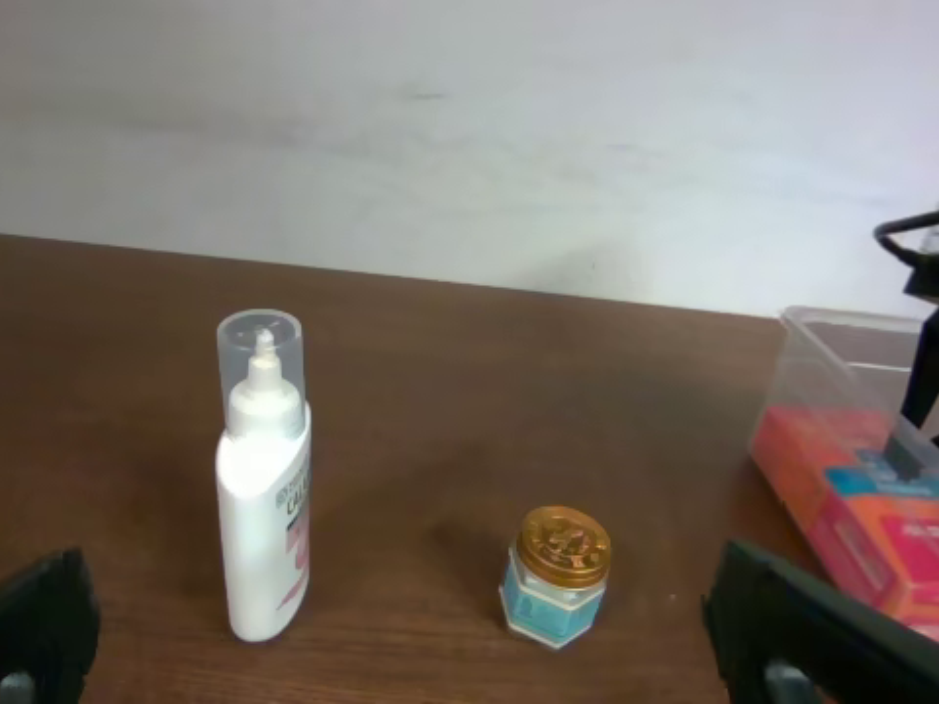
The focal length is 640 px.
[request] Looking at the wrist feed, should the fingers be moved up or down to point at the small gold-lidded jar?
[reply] down
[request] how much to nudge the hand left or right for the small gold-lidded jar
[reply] right 0.060 m
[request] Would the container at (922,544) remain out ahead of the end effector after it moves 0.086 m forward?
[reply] yes
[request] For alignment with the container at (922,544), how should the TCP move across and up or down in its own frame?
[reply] right 0.241 m, down 0.138 m
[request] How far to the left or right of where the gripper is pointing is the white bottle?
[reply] left 0.051 m
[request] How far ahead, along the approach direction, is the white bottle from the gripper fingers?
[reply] roughly 0.118 m
